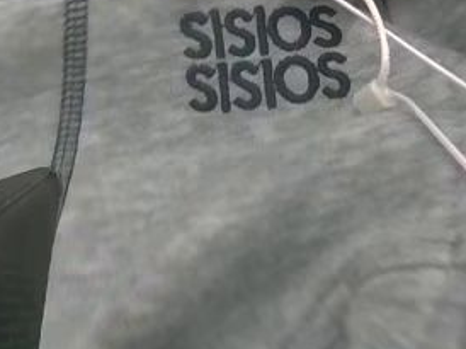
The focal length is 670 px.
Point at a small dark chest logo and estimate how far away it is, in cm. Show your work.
Pixel: (252, 65)
Endpoints: (190, 63), (336, 51)
Span in the image = sqrt((336 - 190)^2 + (63 - 51)^2) = 146 px
Actual span: about 3.6 cm
Depth = focal length * actual span / span in the image = 670 * 3.6 / 146 = 16.5 cm
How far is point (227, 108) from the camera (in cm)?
16.1
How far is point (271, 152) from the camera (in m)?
0.153
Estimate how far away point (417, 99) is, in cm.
15.7
